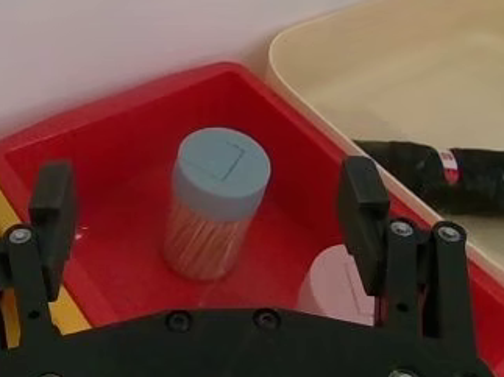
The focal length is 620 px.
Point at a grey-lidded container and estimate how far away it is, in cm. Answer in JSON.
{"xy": [222, 172], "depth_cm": 32.2}
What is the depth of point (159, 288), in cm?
35.9
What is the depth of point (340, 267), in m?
0.290
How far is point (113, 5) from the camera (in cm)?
34.0
